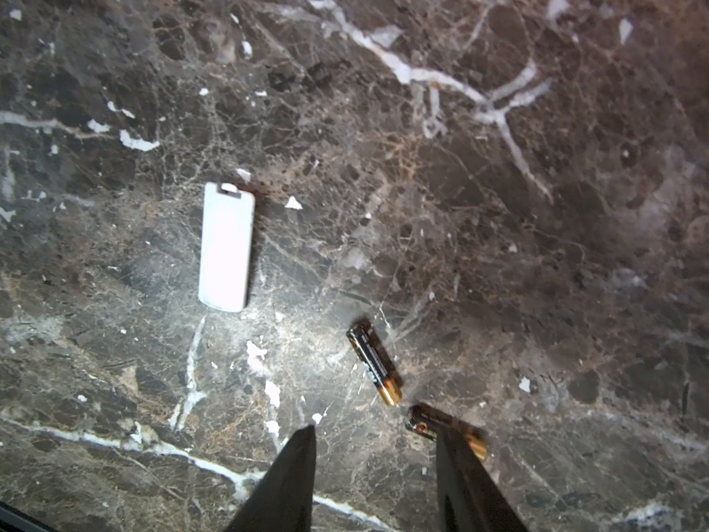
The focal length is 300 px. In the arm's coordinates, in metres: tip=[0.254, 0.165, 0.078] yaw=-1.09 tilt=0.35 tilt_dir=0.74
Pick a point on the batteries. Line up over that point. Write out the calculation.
Batteries: at (374, 364)
Where the gripper would land: (381, 365)
Error right in the image ~ -0.003 m
Error up in the image ~ 0.001 m
Image right, in the arm's axes = (cos(yaw), sin(yaw)) = (cos(-1.09), sin(-1.09)) = (0.462, -0.887)
Image up, in the arm's axes = (-sin(yaw), cos(yaw)) = (0.887, 0.462)
Move = error right * image right + error up * image up = -0.003 * (0.462, -0.887) + 0.001 * (0.887, 0.462) = (0.000, 0.003) m
Target = tip + move = (0.254, 0.165) + (0.000, 0.003) = (0.254, 0.168) m
Length of the move = sqrt(0.000**2 + 0.003**2) = 0.003 m
Lined up before the move (within 0.02 m)? 0.003 < 0.02, so yes
